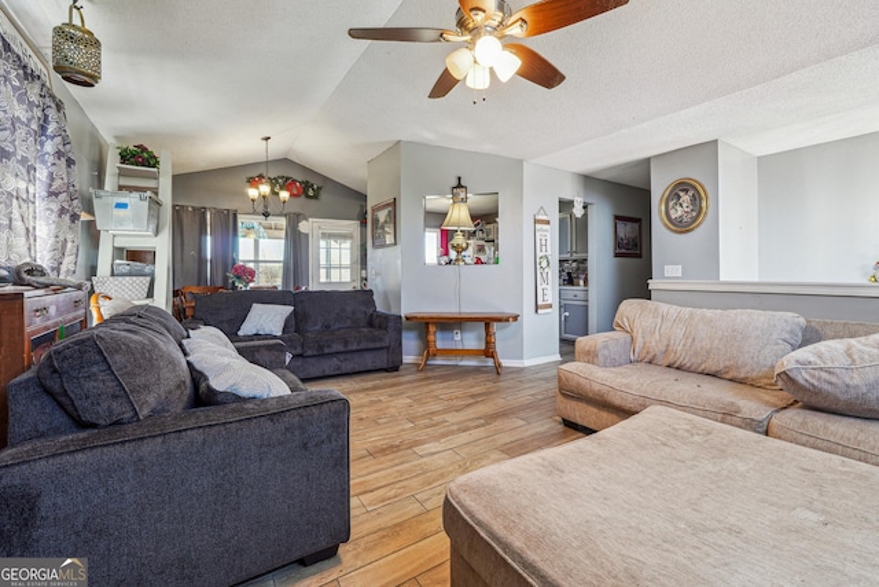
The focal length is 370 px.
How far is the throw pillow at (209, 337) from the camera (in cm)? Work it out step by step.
Opposite edges: (187, 331), (235, 347)
Actual size ≈ 28.8 cm
Apparent size = √((235 − 187)² + (347 − 331)²) = 51 px
Distance from the camera = focal length × actual size / apparent size = 370 × 28.8 / 51 = 208.9 cm
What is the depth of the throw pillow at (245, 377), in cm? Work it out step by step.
Opposite edges: (187, 360), (291, 392)
Actual size ≈ 39.3 cm
Apparent size = √((291 − 187)² + (392 − 360)²) = 109 px
Distance from the camera = focal length × actual size / apparent size = 370 × 39.3 / 109 = 133.4 cm
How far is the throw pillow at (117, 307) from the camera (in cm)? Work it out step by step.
Opposite edges: (101, 317), (134, 302)
Actual size ≈ 23.7 cm
Apparent size = √((134 − 101)² + (317 − 302)²) = 36 px
Distance from the camera = focal length × actual size / apparent size = 370 × 23.7 / 36 = 243.6 cm
